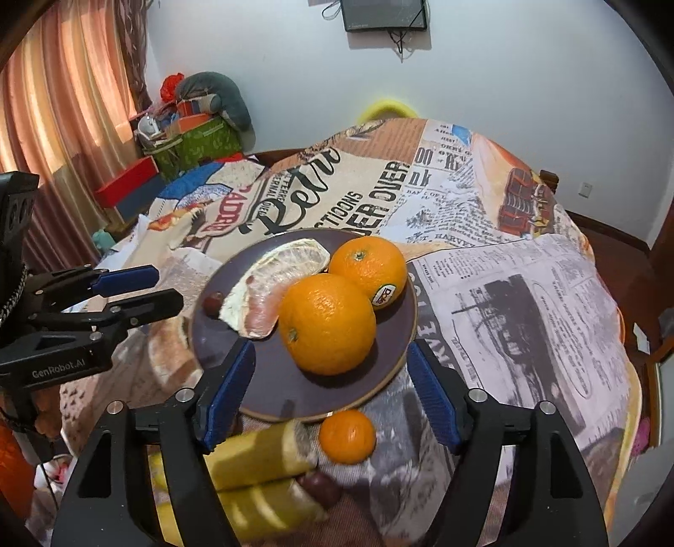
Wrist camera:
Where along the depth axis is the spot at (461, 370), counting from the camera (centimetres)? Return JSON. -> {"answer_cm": 16}
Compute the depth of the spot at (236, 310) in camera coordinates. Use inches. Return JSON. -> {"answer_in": 8}
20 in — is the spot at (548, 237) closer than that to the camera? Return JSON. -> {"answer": true}
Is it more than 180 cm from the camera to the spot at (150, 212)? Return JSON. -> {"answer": false}
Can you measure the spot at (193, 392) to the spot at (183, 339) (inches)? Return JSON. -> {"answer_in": 5}
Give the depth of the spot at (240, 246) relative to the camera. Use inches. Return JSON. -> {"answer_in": 12}
